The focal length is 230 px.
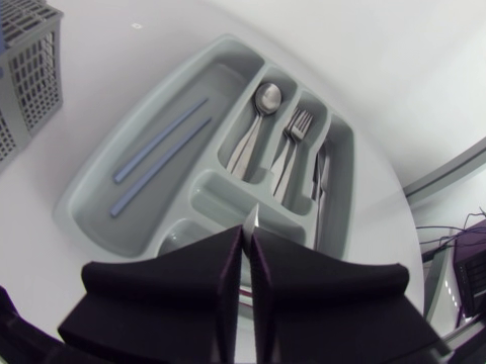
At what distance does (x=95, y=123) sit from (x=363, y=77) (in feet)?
2.122

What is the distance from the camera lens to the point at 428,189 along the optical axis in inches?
18.95

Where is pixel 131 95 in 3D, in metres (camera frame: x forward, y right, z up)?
(0.253, -0.141, 0.108)

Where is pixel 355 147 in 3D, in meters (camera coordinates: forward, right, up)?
(0.347, 0.187, 0.057)

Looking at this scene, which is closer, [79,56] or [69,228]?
[69,228]

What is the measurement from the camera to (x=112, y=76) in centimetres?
24.9

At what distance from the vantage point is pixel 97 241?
16.0 cm

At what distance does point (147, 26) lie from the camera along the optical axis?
1.063ft

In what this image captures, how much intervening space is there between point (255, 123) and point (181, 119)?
0.349 feet

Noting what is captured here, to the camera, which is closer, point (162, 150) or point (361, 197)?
point (162, 150)

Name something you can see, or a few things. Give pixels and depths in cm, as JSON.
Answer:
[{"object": "knife", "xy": [321, 182], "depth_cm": 33.9}, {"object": "spoon", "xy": [260, 112], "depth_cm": 33.9}, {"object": "fork", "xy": [293, 136], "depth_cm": 35.3}, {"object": "organizer", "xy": [88, 192], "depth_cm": 16.1}]

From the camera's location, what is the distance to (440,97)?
477mm

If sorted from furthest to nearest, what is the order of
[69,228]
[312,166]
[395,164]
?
[395,164] → [312,166] → [69,228]

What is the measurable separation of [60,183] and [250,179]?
0.684ft

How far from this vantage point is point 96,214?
18.0 cm

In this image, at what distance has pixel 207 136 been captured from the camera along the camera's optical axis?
277 mm

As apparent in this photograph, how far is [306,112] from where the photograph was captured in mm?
373

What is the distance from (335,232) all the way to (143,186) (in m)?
0.230
